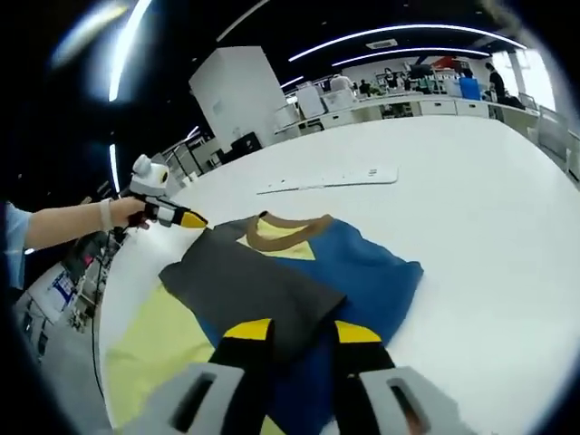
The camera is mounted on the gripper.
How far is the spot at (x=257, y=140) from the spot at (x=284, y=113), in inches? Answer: 22.3
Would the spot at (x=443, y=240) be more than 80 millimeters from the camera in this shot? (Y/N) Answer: Y
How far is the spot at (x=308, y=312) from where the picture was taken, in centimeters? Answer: 13.4
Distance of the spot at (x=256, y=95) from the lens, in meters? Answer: 2.393
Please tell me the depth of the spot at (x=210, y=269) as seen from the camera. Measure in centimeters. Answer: 23.5
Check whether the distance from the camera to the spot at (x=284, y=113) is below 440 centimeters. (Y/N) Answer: Y
